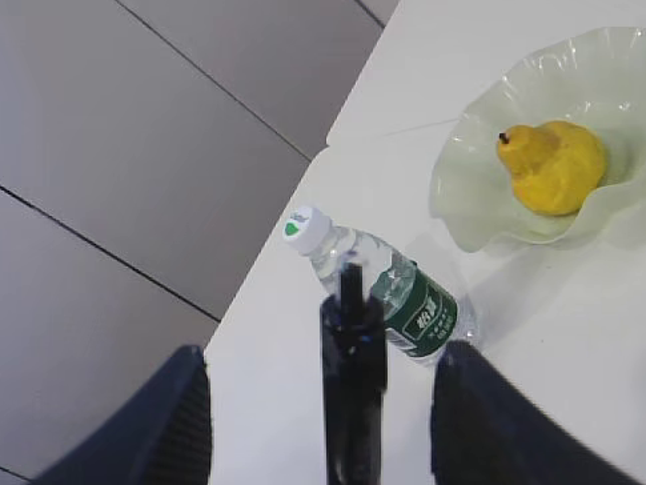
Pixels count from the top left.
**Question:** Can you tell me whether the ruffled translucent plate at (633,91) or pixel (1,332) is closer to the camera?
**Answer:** The ruffled translucent plate at (633,91).

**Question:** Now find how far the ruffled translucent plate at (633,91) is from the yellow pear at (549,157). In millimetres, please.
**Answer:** Approximately 107 mm.

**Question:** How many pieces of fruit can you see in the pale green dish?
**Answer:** Just one

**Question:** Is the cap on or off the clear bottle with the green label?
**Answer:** On

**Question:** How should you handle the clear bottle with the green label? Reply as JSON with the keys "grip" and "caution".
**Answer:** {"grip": "close the fingers around the sides of the body", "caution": "use gentle force, as thin plastic can crumple if squeezed hard"}

